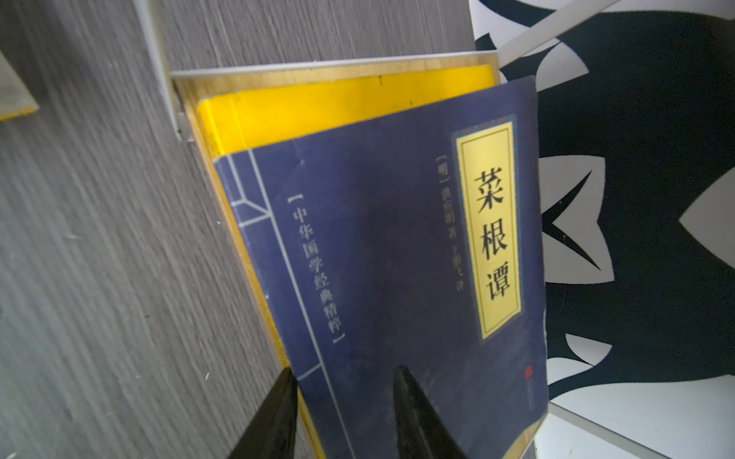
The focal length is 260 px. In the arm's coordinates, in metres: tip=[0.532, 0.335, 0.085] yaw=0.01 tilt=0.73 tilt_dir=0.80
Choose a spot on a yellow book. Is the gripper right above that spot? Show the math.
Yellow book: pixel (318, 107)
Where the gripper would land: (348, 379)
Gap right in the image: about -0.010 m
Gap up in the image: about 0.093 m
Image right, in the arm's axes = (cos(yaw), sin(yaw)) = (cos(0.01), sin(0.01)) = (1.000, 0.010)
Image up, in the arm's axes = (-sin(yaw), cos(yaw)) = (-0.010, 1.000)
Move = gap right * image right + gap up * image up = -0.010 * (1.000, 0.010) + 0.093 * (-0.010, 1.000) = (-0.011, 0.093) m
Target = tip + move = (0.532, 0.335) + (-0.011, 0.093) = (0.521, 0.428) m
Distance to move = sqrt((-0.011)^2 + 0.093^2) = 0.094 m
Lined up (within 0.02 m)? 0.094 >= 0.02, so no
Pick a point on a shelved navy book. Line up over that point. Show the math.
Shelved navy book: pixel (378, 258)
Where the gripper would land: (348, 379)
Gap right in the image: about 0.008 m
Gap up in the image: about 0.041 m
Image right, in the arm's axes = (cos(yaw), sin(yaw)) = (cos(0.01), sin(0.01)) = (1.000, 0.010)
Image up, in the arm's axes = (-sin(yaw), cos(yaw)) = (-0.010, 1.000)
Move = gap right * image right + gap up * image up = 0.008 * (1.000, 0.010) + 0.041 * (-0.010, 1.000) = (0.008, 0.041) m
Target = tip + move = (0.532, 0.335) + (0.008, 0.041) = (0.540, 0.376) m
Distance to move = sqrt(0.008^2 + 0.041^2) = 0.042 m
Lined up already (within 0.02 m)? 0.042 >= 0.02, so no
